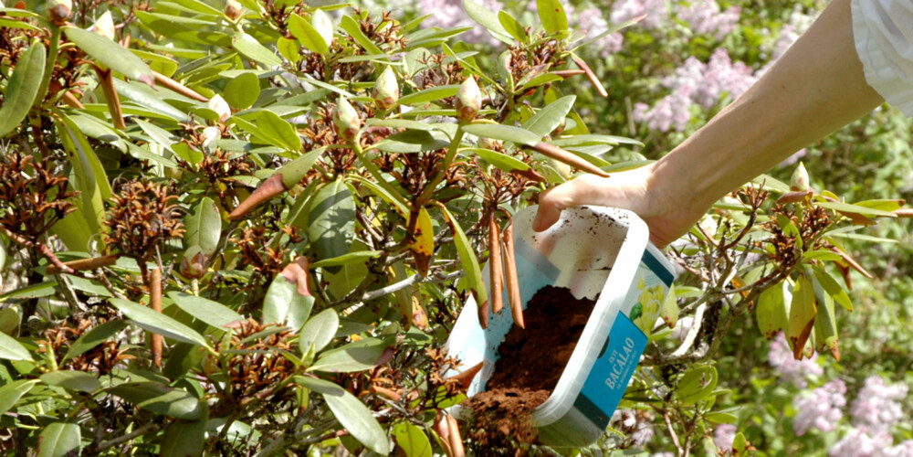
Can you estimate how far point (546, 57) is from the white plastic container located at (610, 324)? A rough figure will do.
33cm
Estimate depth: the green leaf located at (158, 323). A rough figure will do.
94cm
What's the z-distance of the white plastic container from the camera? A rough figure will do.
107cm
